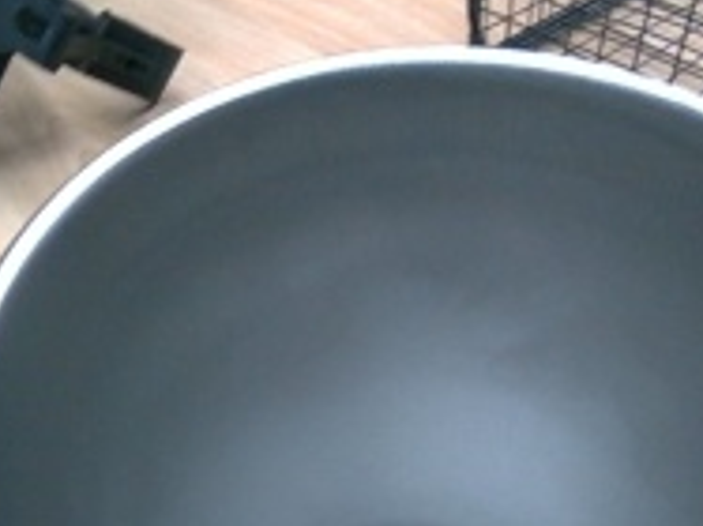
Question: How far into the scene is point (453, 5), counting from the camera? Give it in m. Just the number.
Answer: 0.369

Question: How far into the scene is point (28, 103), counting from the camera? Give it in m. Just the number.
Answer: 0.332

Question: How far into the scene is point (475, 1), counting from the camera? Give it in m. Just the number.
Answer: 0.301

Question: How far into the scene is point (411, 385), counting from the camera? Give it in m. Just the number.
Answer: 0.113

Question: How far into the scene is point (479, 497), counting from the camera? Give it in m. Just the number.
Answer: 0.119

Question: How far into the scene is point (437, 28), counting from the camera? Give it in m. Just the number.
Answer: 0.356

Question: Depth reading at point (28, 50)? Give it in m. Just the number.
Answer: 0.259

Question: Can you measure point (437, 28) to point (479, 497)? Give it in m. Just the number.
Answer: 0.273

